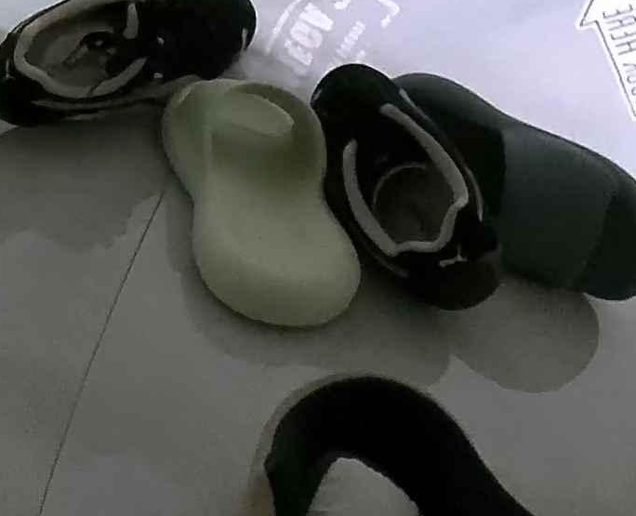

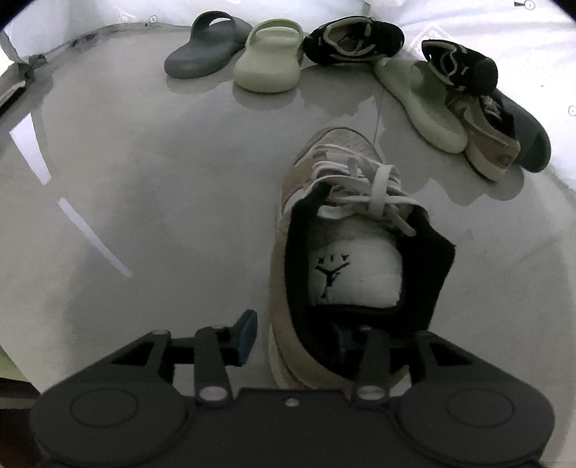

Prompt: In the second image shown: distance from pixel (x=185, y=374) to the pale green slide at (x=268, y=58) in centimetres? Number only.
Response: 41

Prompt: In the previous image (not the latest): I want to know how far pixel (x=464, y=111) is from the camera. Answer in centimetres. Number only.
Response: 52

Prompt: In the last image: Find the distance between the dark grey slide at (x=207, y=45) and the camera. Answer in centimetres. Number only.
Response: 34

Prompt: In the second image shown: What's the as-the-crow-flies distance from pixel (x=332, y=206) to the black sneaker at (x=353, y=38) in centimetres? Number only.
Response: 40

